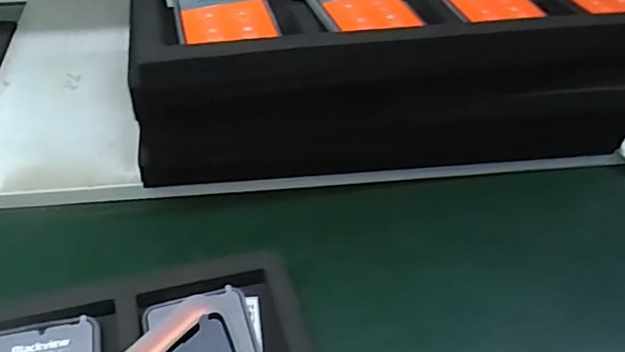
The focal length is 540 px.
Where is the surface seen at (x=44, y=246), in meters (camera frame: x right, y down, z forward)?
(-0.235, 0.062, 0.452)

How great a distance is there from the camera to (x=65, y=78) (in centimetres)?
59.2

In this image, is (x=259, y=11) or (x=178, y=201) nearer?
(x=259, y=11)

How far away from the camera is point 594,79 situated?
49.5cm

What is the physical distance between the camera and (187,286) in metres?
0.412

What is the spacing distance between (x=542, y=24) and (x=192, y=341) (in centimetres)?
37.2

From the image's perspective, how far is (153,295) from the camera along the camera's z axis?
15.94 inches

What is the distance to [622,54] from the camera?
47.8 cm

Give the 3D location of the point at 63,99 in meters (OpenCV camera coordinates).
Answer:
(-0.274, -0.084, 0.566)

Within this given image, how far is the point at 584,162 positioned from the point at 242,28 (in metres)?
0.378

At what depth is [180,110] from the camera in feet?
1.391

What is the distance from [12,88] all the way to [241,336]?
398 millimetres

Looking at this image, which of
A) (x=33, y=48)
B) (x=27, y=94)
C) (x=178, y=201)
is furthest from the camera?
(x=33, y=48)

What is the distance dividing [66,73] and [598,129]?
0.574m

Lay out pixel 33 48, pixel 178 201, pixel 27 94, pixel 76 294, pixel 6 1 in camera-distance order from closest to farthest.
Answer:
pixel 76 294
pixel 178 201
pixel 27 94
pixel 33 48
pixel 6 1

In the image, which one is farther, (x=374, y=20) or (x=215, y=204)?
(x=215, y=204)

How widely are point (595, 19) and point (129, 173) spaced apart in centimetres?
41.6

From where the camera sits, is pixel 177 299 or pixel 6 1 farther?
pixel 6 1

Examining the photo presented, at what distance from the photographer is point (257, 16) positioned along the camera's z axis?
0.428 metres

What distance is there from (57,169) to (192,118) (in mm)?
160

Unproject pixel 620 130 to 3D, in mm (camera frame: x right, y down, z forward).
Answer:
(303, -46, 556)

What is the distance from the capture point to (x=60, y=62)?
61.3 centimetres

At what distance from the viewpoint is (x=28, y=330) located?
0.376 meters
